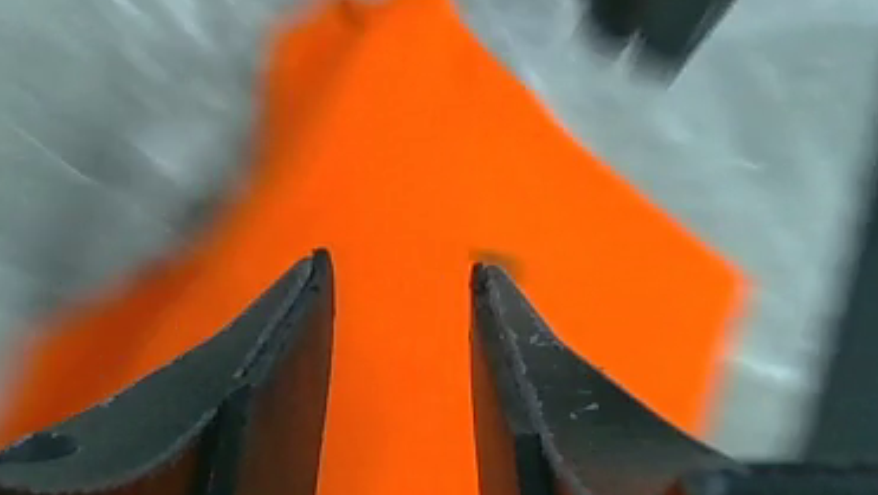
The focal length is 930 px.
1. How far in front of the end effector tip, along its axis, is the orange cloth located at (410, 159)? (Unit: cm) Just the number.
11.4
